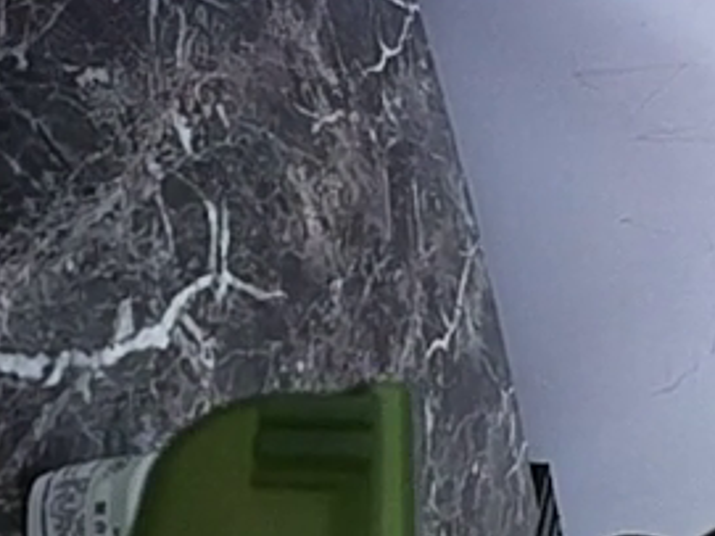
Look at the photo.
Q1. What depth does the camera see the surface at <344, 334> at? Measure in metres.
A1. 0.379 metres

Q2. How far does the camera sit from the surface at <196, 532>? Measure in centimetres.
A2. 7.0 centimetres

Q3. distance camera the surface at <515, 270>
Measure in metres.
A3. 0.746 metres

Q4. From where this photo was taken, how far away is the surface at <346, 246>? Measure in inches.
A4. 15.8 inches

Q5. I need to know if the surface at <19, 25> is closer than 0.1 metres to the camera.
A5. no

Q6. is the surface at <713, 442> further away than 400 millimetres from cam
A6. yes

